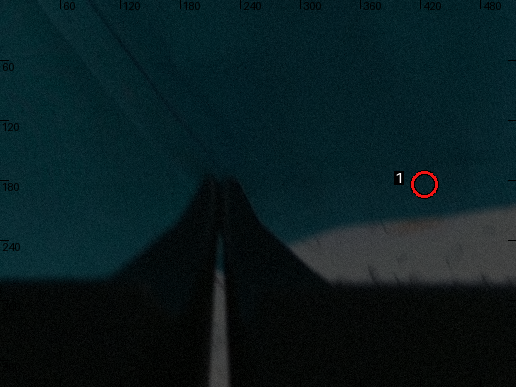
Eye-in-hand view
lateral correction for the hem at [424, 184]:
Right: 0.060 m
